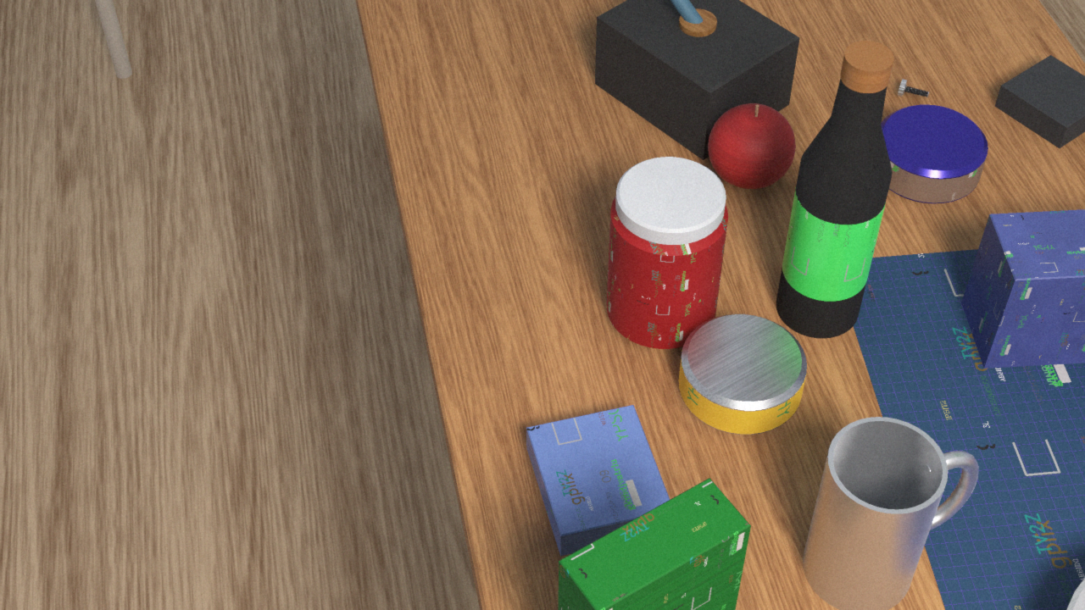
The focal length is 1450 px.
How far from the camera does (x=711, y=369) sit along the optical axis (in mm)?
974

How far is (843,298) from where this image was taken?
1.007m

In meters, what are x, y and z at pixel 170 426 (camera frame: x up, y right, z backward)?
(-0.171, -0.523, -2.041)

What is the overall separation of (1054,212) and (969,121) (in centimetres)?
17.1

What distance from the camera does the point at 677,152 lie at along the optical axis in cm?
116.9

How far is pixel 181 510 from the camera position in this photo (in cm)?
194.7

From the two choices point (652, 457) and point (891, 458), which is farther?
point (652, 457)

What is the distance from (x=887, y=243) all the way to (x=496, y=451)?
35.1cm

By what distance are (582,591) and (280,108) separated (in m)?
1.905

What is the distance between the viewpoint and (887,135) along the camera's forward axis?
1.130 m

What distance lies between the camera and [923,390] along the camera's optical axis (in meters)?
1.005

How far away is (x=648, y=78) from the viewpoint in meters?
1.160

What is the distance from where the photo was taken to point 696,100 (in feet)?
3.695

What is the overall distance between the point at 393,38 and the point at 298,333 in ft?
3.140

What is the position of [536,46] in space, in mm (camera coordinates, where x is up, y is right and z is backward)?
(225, -5, -1261)

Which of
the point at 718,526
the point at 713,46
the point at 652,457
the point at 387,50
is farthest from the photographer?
the point at 387,50

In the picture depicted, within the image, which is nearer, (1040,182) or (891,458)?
(891,458)
